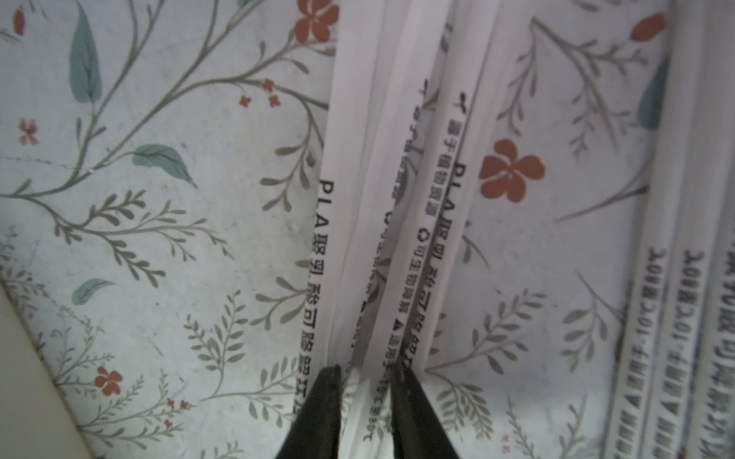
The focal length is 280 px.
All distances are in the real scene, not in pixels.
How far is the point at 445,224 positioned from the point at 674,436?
8.9 centimetres

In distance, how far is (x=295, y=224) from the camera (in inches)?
3.95

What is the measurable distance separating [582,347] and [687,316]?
0.088ft

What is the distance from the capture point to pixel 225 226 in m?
0.104

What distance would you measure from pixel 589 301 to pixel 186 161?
0.472 ft

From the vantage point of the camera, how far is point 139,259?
0.112 m

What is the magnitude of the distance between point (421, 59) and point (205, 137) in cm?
7.8

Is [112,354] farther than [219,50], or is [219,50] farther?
[112,354]

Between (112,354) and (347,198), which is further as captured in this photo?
(112,354)

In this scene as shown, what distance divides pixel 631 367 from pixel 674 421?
0.018 metres

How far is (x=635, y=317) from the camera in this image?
0.087 m

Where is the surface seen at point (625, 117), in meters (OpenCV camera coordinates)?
(0.073, -0.030, 0.081)

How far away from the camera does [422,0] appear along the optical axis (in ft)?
0.274

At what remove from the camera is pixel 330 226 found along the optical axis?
0.316 feet

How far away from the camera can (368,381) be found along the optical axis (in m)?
0.102

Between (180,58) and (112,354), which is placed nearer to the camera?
(180,58)

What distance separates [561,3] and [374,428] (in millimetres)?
140

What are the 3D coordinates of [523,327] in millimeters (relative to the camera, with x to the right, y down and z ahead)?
(51, 30, 94)

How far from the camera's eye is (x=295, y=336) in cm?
10.7

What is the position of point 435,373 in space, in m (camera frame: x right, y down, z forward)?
(0.024, 0.047, 0.101)

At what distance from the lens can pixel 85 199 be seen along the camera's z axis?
0.112 m
